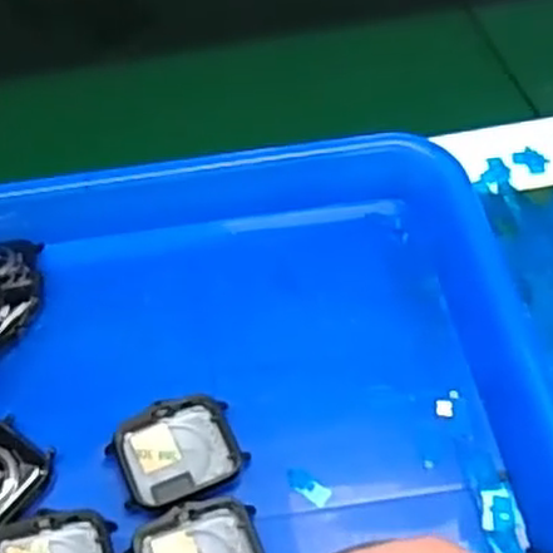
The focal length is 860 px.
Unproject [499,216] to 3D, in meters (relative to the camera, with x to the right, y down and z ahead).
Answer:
(0.100, -0.028, 0.405)

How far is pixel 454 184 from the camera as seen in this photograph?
1.250 feet

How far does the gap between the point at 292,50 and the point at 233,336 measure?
0.304m

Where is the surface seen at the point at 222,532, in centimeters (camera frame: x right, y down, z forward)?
(-2.0, 9.2, 31.6)

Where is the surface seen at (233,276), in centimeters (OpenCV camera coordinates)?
(-1.9, 0.0, 38.4)

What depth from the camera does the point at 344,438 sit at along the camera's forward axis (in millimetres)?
343

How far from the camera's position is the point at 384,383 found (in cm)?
35.8

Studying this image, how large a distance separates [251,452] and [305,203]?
0.119 m

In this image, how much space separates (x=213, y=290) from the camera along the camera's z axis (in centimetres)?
38.1

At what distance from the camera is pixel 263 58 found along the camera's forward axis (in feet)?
2.057

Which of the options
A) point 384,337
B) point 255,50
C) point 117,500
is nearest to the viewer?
point 117,500

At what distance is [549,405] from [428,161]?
115mm

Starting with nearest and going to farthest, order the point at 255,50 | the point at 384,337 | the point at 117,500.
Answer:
the point at 117,500
the point at 384,337
the point at 255,50

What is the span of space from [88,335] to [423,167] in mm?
163

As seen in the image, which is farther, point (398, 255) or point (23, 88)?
point (23, 88)

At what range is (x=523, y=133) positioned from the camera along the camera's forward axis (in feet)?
1.435

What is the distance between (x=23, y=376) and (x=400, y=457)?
0.507 ft

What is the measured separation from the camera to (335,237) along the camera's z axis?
1.297ft

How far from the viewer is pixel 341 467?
13.25 inches

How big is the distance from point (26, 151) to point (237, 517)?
1.390 feet

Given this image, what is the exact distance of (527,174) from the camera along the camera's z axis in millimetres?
421

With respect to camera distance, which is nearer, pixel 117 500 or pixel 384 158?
pixel 117 500
